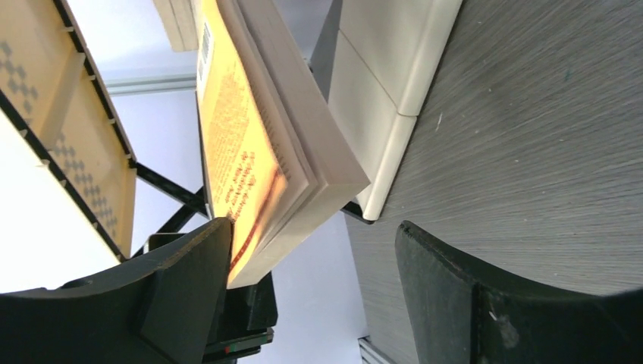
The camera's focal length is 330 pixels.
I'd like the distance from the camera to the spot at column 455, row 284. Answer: 9 centimeters
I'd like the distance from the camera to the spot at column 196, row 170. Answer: 81 centimeters
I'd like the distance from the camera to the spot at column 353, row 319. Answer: 82 centimeters
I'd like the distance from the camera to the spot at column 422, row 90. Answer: 38 centimeters
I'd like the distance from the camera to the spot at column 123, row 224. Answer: 52 centimeters
